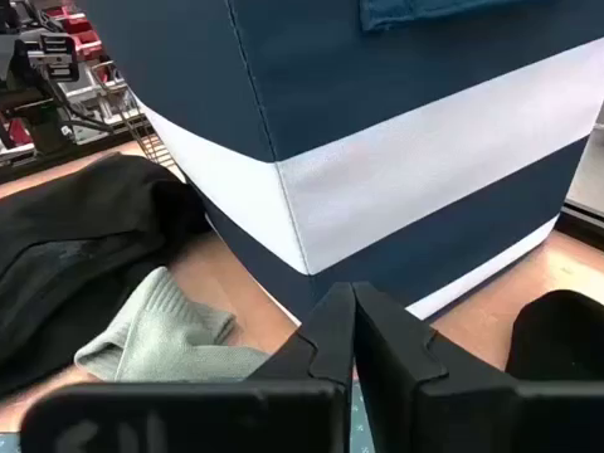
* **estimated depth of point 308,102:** 14.1cm.
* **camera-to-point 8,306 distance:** 30.9cm.
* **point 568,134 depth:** 24.1cm.
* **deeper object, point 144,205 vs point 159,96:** Point 144,205.
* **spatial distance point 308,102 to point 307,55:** 1.5cm.
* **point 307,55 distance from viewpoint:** 13.2cm.
